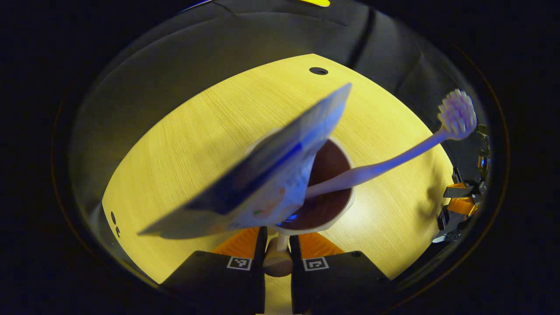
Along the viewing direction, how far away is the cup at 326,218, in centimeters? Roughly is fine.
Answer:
8
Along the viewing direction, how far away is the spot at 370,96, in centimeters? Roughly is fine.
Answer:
28
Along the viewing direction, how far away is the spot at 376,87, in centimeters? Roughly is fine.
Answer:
30
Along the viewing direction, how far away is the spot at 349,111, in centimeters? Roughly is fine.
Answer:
25
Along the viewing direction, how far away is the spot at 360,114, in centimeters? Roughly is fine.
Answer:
25
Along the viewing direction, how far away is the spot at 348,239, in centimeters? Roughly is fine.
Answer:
17
